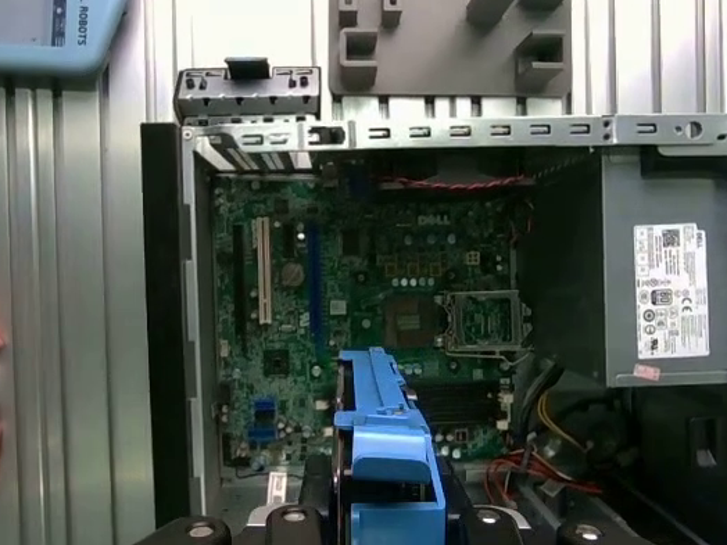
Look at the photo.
(1) Which sits closer to the camera, the blue rail at [385, 445] or the spot at [153, 31], in this frame?
A) the spot at [153, 31]
B) the blue rail at [385, 445]
Solution: B) the blue rail at [385, 445]
(2) Which sits closer to the camera, the spot at [85, 527] or the spot at [683, 296], in this frame?
A) the spot at [683, 296]
B) the spot at [85, 527]
Solution: A) the spot at [683, 296]
(3) Which sits closer to the camera, the spot at [536, 344] or the spot at [684, 119], in this frame?
A) the spot at [536, 344]
B) the spot at [684, 119]
Solution: B) the spot at [684, 119]
(4) Range to the spot at [443, 251]?
A) 32 cm
B) 22 cm
C) 65 cm
D) 45 cm
Solution: D) 45 cm
(5) For this image, is the spot at [648, 450] less than 20 cm away from the camera?
A) Yes
B) No
Solution: B) No
(6) What is the distance between the blue rail at [385, 445] and the spot at [684, 119], measured point to point?
A) 28 cm
B) 44 cm
C) 17 cm
D) 70 cm
Solution: A) 28 cm
